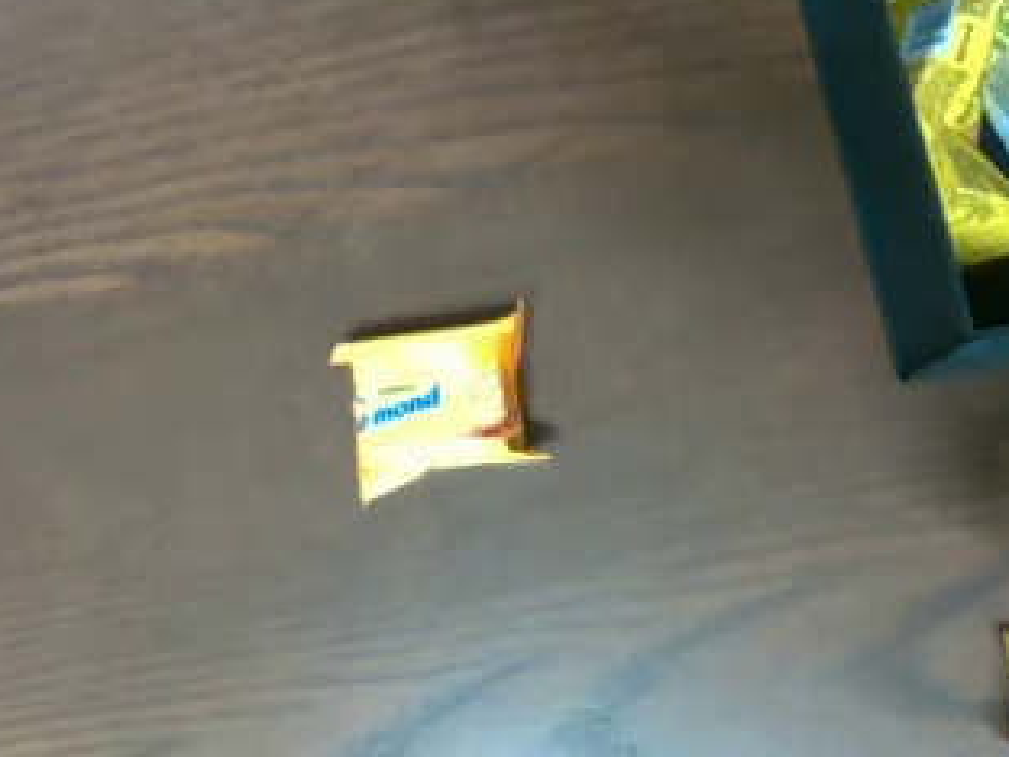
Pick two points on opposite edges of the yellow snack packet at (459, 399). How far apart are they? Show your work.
Physical size ≈ 6.0 cm
Opposite edges: (357, 422), (515, 388)
Apparent size = √((515 − 357)² + (422 − 388)²) = 162 px
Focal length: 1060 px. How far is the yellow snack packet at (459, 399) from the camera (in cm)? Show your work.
Distance = focal length × physical size / apparent size = 1060 × 6.0 / 162 = 39.3 cm
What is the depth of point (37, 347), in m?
0.42
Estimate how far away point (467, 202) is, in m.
0.41
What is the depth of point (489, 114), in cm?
41.3
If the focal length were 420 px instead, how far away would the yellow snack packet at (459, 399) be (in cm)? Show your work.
Distance = focal length × physical size / apparent size = 420 × 6.0 / 162 = 15.6 cm
